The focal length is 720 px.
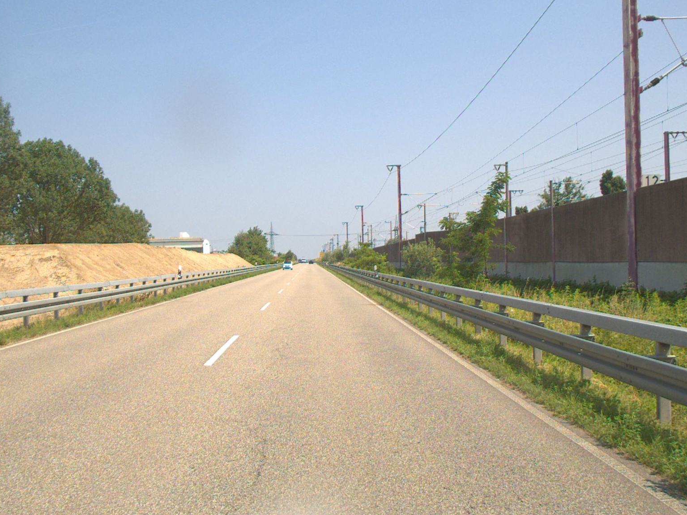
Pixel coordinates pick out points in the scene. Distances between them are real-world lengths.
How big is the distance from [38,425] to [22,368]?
397 cm

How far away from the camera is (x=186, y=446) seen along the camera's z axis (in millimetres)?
6007

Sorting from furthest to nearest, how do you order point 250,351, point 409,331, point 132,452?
1. point 409,331
2. point 250,351
3. point 132,452

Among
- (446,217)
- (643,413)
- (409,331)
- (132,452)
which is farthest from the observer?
(446,217)

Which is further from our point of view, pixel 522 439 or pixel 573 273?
pixel 573 273

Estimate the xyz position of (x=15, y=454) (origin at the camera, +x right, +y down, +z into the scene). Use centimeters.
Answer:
(-258, 148, 563)

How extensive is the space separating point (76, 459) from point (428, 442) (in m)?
2.86

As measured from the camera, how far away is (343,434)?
21.2 feet

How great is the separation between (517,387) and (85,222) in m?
61.4

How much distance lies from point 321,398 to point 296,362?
107 inches

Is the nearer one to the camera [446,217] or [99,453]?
[99,453]

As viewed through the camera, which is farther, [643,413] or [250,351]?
[250,351]

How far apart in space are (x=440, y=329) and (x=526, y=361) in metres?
4.78

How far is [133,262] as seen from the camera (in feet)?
134

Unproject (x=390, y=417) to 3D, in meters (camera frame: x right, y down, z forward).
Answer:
(0.46, 1.51, 7.19)

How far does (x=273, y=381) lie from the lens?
9.13 meters

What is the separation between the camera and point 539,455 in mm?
5793

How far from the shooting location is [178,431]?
21.1ft

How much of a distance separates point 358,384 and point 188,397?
7.35 feet

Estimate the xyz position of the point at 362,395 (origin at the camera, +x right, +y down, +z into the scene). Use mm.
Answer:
(222, 1517, 8320)

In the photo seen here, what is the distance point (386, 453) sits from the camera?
19.1ft

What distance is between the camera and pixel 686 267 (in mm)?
19994

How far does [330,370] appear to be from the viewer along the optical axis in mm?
10249
